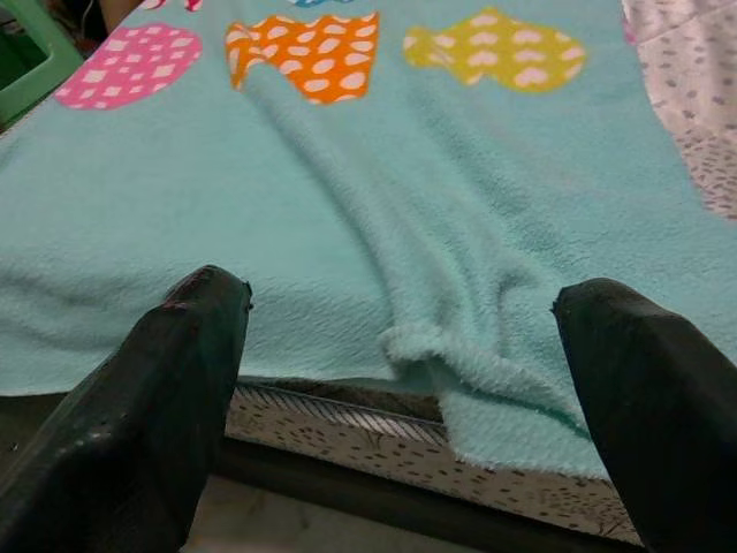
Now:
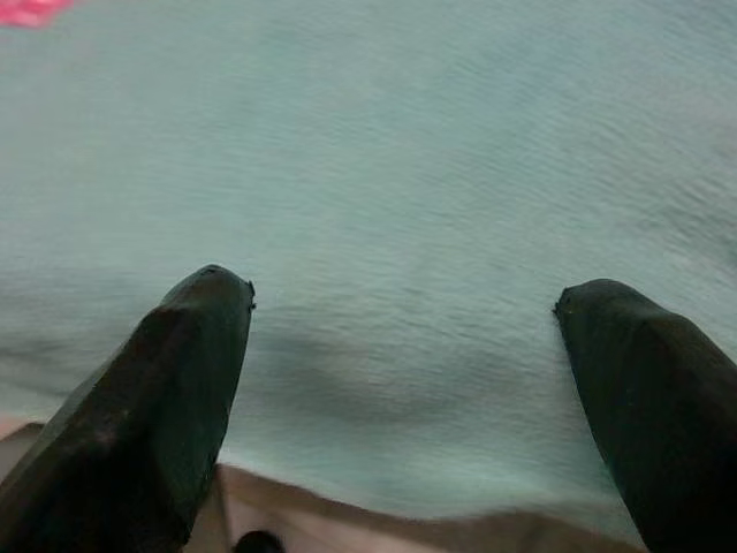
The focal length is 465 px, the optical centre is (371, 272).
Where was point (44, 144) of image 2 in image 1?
[72, 184]
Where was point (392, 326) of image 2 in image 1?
hidden
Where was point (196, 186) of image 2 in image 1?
[158, 213]
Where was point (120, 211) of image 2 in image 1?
[112, 223]
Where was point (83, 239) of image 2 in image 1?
[87, 235]
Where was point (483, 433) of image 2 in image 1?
[275, 340]
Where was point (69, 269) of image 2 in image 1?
[75, 251]
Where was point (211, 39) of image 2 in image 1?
[185, 138]
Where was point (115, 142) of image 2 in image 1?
[116, 187]
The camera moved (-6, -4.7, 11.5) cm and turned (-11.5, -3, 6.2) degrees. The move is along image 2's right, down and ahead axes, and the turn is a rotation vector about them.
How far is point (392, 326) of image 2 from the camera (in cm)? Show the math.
In image 1: hidden, so can't triangulate
Depth ≈ 11.3 cm
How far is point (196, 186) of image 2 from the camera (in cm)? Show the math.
In image 1: (158, 213)
Lens distortion: small
With the camera's turn undone = (158, 213) rotated by (11.5, 3, -6.2) degrees = (168, 140)
Shift in y = 140 − 186 = -46 px
Pixels from centre = 140 − 272 = -132 px
Depth = (focal length × move down − pixels from centre × move ahead) ÷ shift = (465 × (-4.7) − (-132) × 11.5) ÷ (-46) = (-2185.5 − (-1518)) ÷ (-46) = -667.5 ÷ (-46) = 14.5 cm
